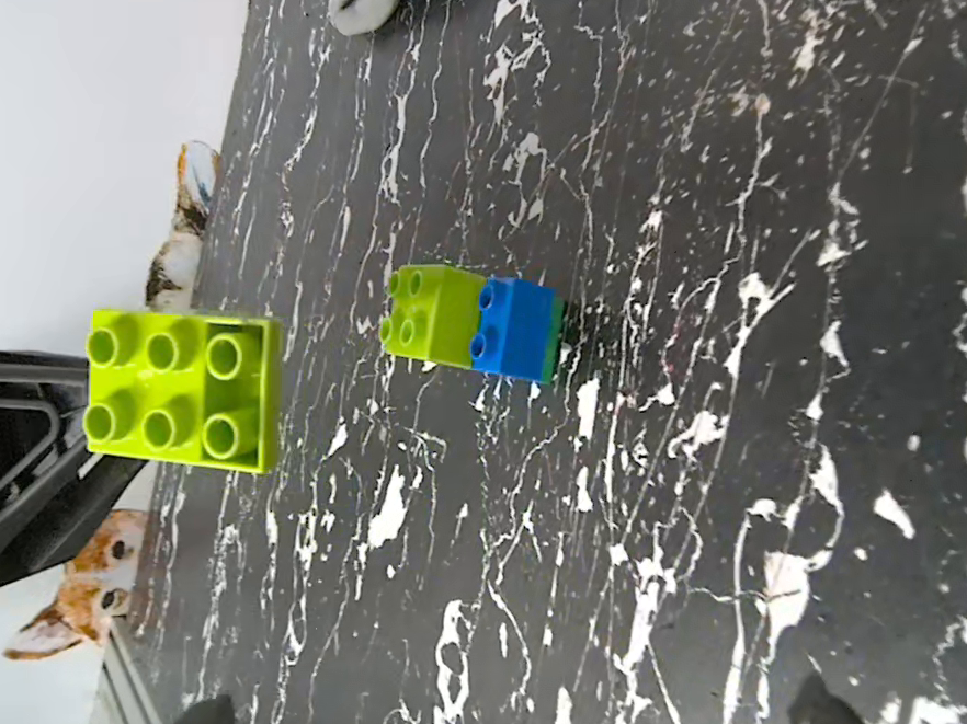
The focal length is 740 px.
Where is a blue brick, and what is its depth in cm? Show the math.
Position in the image: (523, 311)
Edges: (480, 321), (557, 336)
Apparent size = √((557 − 480)² + (336 − 321)²) = 78 px
True size ≈ 2.8 cm
Distance from the camera = focal length × true size ÷ apparent size = 740 × 2.8 ÷ 78 = 26.6 cm
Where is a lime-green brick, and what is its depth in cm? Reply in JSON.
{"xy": [180, 370], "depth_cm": 15.8}
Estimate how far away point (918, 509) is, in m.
0.176
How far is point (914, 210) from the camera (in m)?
0.189
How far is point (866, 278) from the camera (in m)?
0.196
